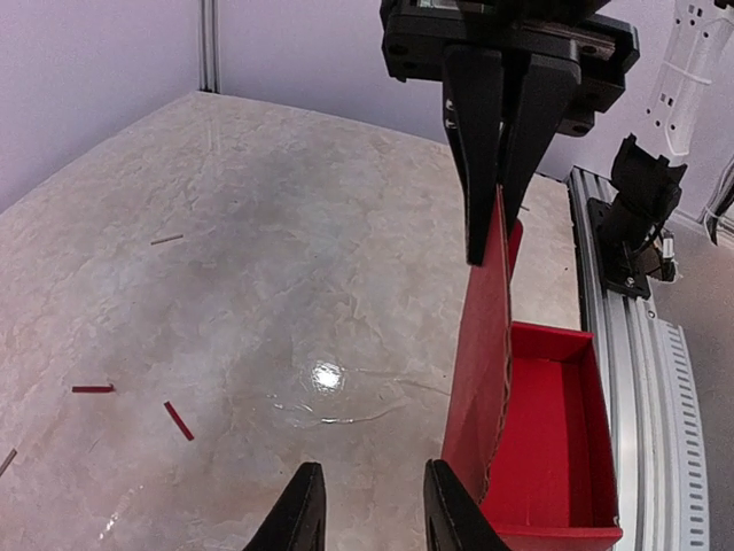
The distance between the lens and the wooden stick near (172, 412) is 25.7 cm.
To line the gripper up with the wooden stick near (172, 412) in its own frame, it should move 14.1 cm to the left and 11.4 cm down.
